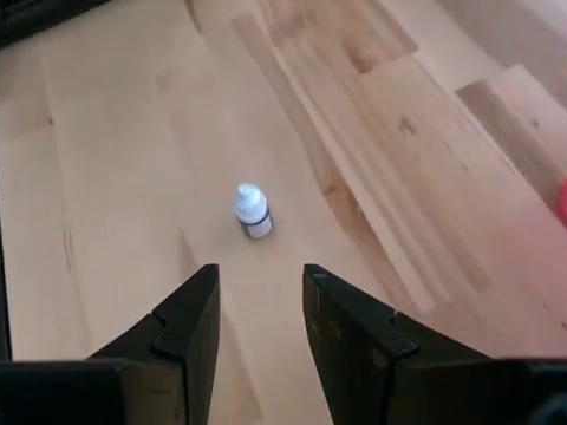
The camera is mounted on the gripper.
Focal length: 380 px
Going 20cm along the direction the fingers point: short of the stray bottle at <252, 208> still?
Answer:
no
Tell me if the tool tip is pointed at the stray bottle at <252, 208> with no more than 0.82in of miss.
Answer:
yes
